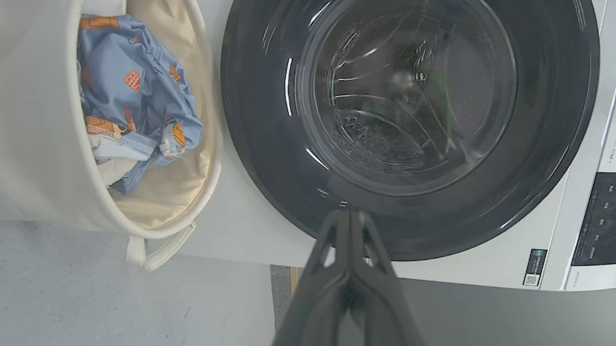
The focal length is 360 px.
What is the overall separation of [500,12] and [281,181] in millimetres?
373

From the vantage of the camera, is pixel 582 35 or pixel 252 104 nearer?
pixel 582 35

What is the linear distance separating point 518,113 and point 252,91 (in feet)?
1.179

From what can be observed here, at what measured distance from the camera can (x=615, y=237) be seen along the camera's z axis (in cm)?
44.5

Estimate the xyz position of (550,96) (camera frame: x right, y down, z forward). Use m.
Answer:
(0.295, -0.094, 0.398)

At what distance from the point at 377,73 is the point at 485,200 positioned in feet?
0.779

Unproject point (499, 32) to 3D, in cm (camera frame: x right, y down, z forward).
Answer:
(24.5, -18.2, 43.2)

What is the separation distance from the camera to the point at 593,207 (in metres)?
0.438

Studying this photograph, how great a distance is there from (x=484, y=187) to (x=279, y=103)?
312mm

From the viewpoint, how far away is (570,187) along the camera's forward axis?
17.32 inches

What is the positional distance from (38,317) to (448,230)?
59.4cm

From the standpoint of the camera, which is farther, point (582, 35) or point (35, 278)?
point (35, 278)

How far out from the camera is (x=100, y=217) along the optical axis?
1.216 ft

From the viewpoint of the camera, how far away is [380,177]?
20.90 inches

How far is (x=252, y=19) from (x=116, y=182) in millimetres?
259

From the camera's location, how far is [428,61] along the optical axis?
479mm

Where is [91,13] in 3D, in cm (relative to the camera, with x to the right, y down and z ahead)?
(-20.0, -14.9, 35.9)

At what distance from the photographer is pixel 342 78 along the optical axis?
51.8 centimetres

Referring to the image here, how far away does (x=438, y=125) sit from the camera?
1.620 ft

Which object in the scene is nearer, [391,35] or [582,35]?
[582,35]

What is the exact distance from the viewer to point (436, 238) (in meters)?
0.480
